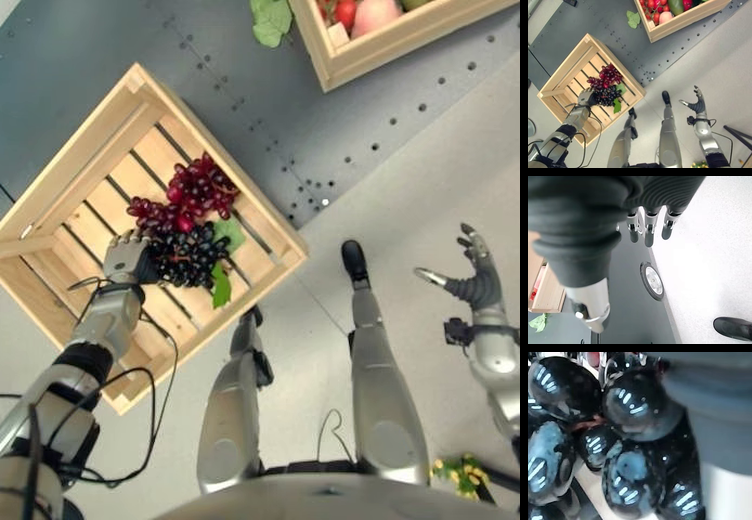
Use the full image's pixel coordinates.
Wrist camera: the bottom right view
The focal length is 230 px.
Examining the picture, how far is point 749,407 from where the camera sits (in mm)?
44

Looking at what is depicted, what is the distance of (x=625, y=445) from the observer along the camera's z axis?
8.3 centimetres

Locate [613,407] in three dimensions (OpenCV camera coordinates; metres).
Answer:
(-0.009, -0.009, 0.079)

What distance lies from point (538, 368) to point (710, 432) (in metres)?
0.068

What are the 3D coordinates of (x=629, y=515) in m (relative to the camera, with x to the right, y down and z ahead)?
(-0.004, 0.027, 0.079)

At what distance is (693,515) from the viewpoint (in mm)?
81

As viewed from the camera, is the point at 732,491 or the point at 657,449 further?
the point at 657,449

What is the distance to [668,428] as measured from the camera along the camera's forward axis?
0.081 meters

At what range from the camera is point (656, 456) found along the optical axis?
3.27 inches

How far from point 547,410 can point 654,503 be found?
2.16 inches

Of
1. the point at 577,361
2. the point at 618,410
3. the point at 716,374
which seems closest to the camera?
the point at 716,374

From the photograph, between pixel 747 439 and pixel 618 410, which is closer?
pixel 747 439

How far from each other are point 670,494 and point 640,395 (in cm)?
3.5

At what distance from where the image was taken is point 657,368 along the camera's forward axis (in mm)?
78

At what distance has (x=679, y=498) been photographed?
0.081 metres

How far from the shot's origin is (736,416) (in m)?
0.045
